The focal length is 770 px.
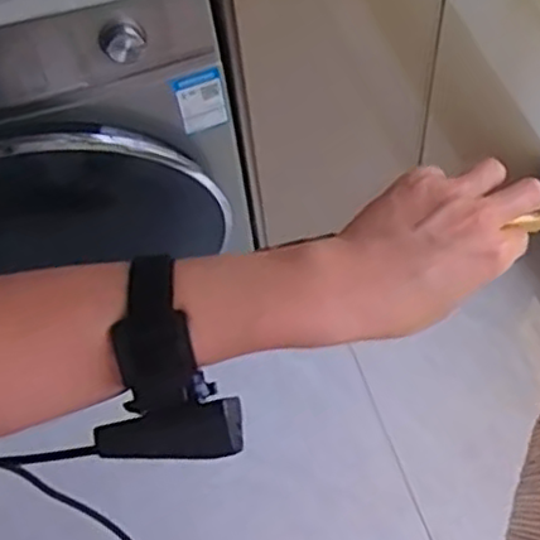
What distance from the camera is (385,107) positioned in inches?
45.86

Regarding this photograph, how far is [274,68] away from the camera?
1.056 meters

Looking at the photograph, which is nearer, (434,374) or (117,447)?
(117,447)

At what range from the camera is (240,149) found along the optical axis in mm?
1170

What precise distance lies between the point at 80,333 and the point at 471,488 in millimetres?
1255

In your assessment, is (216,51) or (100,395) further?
(216,51)

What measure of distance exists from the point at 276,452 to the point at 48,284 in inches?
39.81

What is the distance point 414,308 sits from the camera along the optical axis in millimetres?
409

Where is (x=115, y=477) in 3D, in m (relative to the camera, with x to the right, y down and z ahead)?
(-0.243, 0.334, 1.337)

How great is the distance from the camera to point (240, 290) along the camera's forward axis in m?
0.392

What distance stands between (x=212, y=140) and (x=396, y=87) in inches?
11.33

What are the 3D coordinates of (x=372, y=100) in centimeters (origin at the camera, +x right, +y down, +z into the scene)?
(15.8, -26.1, 115.0)

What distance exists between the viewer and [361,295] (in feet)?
1.310

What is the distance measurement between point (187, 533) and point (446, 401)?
0.591 meters

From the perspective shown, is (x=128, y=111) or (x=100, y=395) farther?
(x=128, y=111)

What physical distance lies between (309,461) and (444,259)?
1006 mm

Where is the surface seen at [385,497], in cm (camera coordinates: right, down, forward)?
(20.2, 39.0, 134.2)

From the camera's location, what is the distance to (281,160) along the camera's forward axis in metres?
1.200

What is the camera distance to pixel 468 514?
141.6 cm

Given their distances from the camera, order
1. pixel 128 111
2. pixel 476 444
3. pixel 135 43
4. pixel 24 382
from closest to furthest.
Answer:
pixel 24 382, pixel 135 43, pixel 128 111, pixel 476 444

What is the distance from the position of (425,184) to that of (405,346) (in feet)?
4.022

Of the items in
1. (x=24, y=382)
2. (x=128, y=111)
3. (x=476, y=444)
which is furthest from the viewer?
(x=476, y=444)

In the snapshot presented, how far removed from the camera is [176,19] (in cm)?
97.4
